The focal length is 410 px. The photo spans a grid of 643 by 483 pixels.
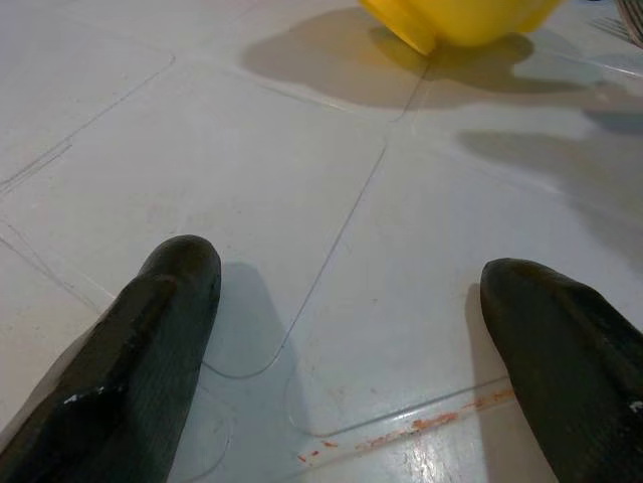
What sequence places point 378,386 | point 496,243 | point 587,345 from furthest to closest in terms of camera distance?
point 496,243
point 378,386
point 587,345

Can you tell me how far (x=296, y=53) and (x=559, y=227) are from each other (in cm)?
13.8

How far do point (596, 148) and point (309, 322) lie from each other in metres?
0.123

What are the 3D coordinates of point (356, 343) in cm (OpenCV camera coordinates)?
(0.8, 2.5, 10.1)

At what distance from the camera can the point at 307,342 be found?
0.101 metres

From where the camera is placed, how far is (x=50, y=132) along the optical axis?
0.156 meters

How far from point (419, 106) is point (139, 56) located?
13.4cm

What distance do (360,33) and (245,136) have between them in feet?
0.311

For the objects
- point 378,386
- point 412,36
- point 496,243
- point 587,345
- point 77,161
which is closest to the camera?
point 587,345

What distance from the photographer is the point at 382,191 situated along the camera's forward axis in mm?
135

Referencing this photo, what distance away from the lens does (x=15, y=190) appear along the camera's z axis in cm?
13.6

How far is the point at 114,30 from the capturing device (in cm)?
21.0

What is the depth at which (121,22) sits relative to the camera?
21.5cm

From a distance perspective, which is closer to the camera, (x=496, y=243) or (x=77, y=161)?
(x=496, y=243)

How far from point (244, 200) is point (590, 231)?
10.6cm

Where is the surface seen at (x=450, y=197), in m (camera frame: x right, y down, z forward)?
(0.041, -0.014, 0.133)

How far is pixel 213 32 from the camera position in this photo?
0.680 ft

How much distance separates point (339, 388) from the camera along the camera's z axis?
0.093 metres

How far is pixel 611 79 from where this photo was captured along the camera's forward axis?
0.177 m

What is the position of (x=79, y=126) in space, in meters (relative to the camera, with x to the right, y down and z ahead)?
(-0.096, -0.045, 0.159)

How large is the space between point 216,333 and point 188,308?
24mm

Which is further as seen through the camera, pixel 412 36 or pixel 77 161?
pixel 412 36
